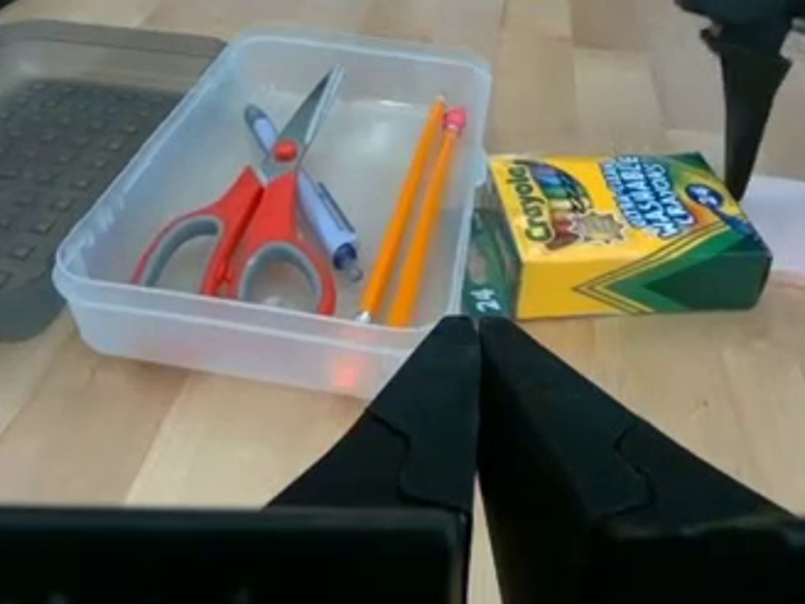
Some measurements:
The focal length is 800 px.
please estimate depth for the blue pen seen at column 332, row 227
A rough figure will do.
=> 31 centimeters
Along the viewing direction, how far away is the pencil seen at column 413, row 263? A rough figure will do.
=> 31 centimeters
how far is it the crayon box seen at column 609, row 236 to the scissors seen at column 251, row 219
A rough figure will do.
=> 14 centimeters
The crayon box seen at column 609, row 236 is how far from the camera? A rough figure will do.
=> 30 centimeters
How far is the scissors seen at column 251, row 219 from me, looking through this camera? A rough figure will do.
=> 32 centimeters
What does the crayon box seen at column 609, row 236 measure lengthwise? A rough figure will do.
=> 11 centimeters
